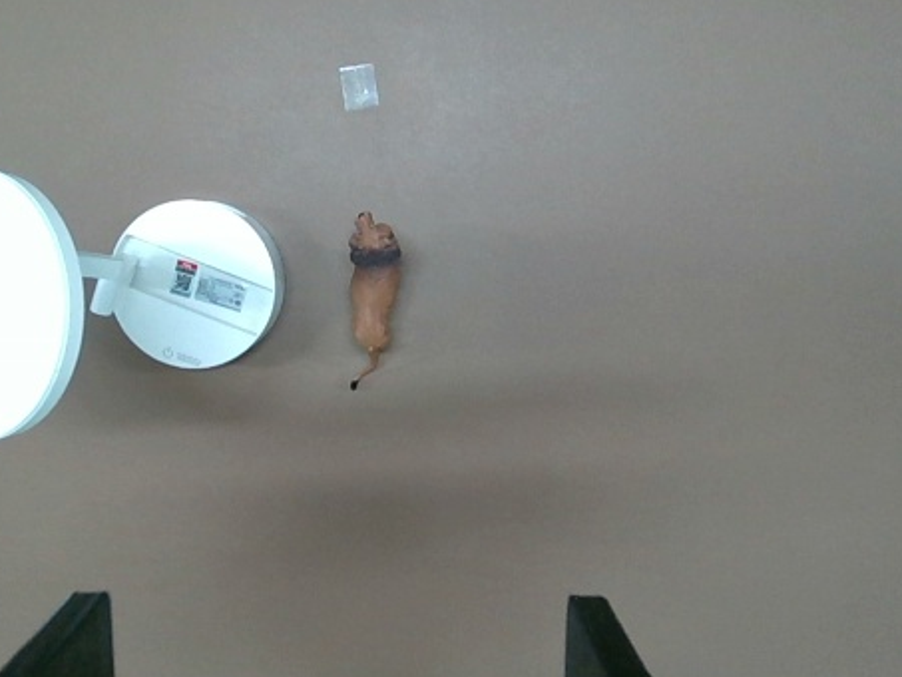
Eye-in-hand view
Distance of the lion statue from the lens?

Looks like 20.0 inches.

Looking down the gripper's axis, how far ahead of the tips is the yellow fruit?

This image doesn't seem to have a yellow fruit in it.

